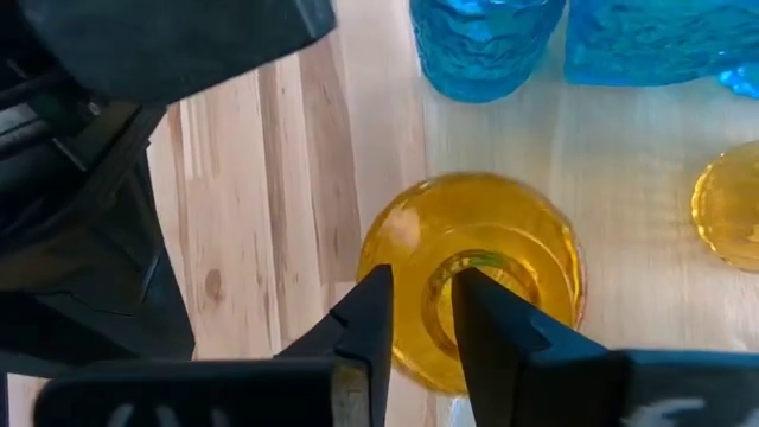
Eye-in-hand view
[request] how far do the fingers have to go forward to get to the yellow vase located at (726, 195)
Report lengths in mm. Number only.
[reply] 55
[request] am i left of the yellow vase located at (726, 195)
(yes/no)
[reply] yes
